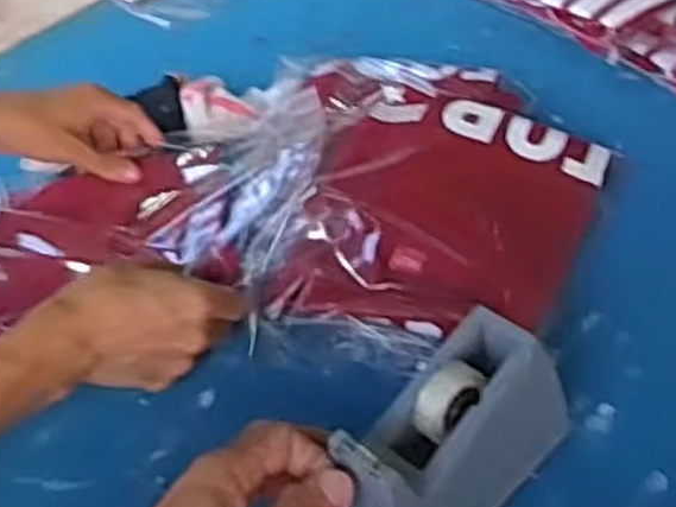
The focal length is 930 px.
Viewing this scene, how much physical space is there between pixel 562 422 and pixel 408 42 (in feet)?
1.710

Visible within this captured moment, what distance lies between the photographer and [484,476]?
0.500 metres

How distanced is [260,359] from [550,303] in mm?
195

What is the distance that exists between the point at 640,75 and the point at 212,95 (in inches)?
15.10

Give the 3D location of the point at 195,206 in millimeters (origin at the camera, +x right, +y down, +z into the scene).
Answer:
(-105, -35, 692)

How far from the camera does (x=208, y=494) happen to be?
1.380 feet

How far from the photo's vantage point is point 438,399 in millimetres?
481

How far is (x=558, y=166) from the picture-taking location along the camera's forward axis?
27.95 inches

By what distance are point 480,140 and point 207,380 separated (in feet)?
0.920

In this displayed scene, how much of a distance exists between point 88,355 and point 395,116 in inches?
12.85

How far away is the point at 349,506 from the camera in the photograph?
0.452 m

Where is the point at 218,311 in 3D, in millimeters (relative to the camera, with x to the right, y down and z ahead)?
(-74, 36, 589)

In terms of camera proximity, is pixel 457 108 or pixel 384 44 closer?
pixel 457 108

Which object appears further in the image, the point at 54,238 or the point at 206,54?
the point at 206,54

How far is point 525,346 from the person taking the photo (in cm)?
48.6

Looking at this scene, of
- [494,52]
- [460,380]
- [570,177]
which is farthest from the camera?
[494,52]

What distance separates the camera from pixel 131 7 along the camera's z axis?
1.082 meters

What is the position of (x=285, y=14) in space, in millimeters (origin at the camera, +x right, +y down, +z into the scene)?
(-58, -263, 1016)

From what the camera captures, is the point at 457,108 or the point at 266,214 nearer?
the point at 266,214

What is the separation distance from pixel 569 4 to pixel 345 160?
0.289 metres

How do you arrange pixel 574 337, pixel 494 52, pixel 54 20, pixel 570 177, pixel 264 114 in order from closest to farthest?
pixel 574 337, pixel 570 177, pixel 264 114, pixel 494 52, pixel 54 20

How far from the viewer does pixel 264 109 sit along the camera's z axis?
80.3 cm

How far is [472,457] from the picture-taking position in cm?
48.3
